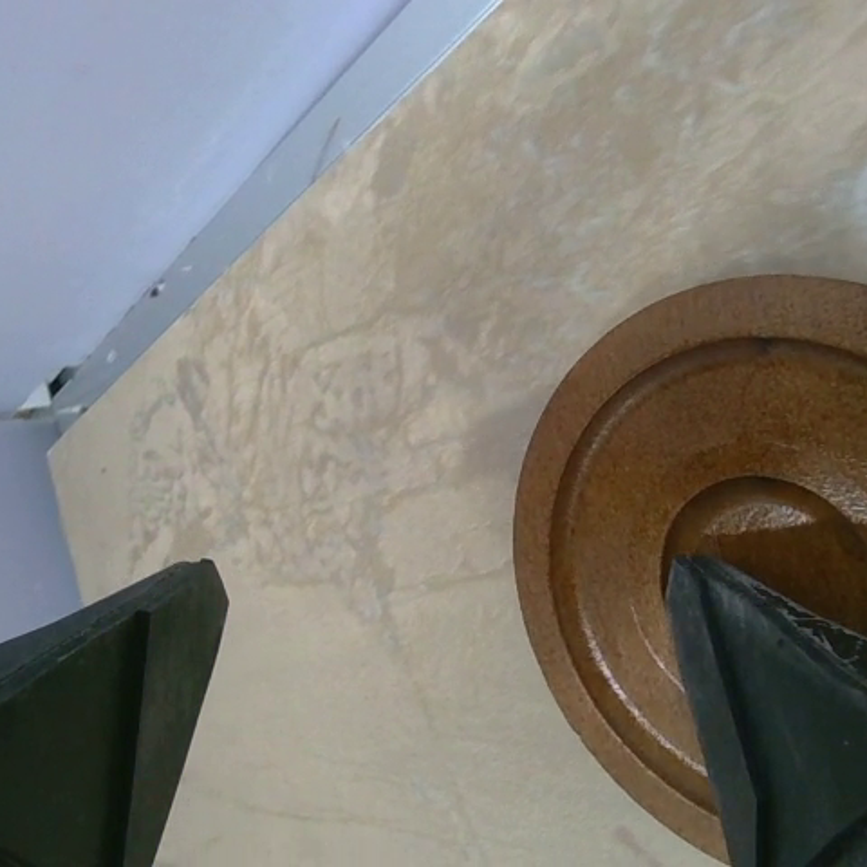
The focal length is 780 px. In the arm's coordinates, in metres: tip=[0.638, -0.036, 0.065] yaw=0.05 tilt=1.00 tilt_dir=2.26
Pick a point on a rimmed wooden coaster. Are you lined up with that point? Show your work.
Rimmed wooden coaster: pixel (799, 428)
Going straight down, the gripper lands at: (544, 547)
Offset right in the image ≈ 0.054 m
Offset up in the image ≈ 0.029 m
Image right, in the arm's axes = (cos(yaw), sin(yaw)) = (cos(0.05), sin(0.05)) = (0.999, 0.050)
Image up, in the arm's axes = (-sin(yaw), cos(yaw)) = (-0.050, 0.999)
Move = offset right × image right + offset up × image up = 0.054 × (0.999, 0.050) + 0.029 × (-0.050, 0.999) = (0.052, 0.032) m
Goal = tip + move = (0.638, -0.036) + (0.052, 0.032) = (0.690, -0.004) m
Length of the move = √(0.052² + 0.032²) = 0.061 m
Lined up (within 0.02 m)? 0.061 ≥ 0.02, so no
